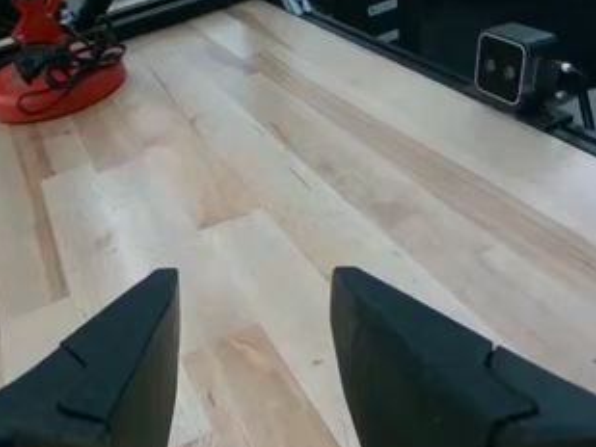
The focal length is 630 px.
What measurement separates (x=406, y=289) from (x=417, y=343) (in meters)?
0.26

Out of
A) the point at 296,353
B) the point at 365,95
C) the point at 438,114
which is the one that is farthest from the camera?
the point at 365,95

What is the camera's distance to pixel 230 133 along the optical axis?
19.44 inches

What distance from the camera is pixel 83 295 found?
0.36m

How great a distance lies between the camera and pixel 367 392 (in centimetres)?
9.4

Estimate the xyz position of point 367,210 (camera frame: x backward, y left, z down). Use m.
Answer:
(-0.391, -0.040, -0.008)

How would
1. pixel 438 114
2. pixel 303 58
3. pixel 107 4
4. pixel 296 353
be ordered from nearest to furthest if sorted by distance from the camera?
pixel 296 353, pixel 438 114, pixel 303 58, pixel 107 4

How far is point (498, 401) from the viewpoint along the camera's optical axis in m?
0.07

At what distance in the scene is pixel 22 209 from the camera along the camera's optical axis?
1.459 ft

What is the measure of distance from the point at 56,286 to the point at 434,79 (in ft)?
1.11

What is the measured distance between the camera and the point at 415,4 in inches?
35.50

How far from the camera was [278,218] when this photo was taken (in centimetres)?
39.6

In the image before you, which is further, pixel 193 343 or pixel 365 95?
pixel 365 95

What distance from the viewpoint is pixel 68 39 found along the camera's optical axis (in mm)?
623

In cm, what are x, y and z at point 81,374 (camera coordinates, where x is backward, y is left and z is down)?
(-6.6, 2.3, 1.6)

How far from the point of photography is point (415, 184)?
0.41m

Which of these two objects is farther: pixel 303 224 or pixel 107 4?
pixel 107 4

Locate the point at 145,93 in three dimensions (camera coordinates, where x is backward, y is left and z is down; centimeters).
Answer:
(-58.4, 14.8, -12.6)

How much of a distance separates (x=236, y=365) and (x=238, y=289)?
2.09 inches

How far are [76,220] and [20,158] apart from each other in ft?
0.43

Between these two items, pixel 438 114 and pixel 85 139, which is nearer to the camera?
pixel 438 114

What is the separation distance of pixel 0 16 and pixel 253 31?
300 millimetres

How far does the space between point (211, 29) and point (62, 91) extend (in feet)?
0.71
